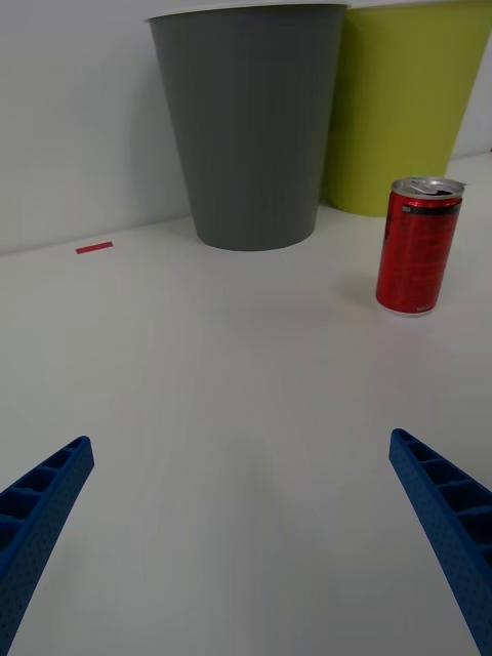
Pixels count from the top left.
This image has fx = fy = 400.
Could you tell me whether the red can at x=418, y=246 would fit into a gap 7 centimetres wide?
Yes
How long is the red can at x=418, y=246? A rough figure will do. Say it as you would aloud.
Eleven centimetres
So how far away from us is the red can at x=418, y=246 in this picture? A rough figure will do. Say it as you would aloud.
Thirty centimetres
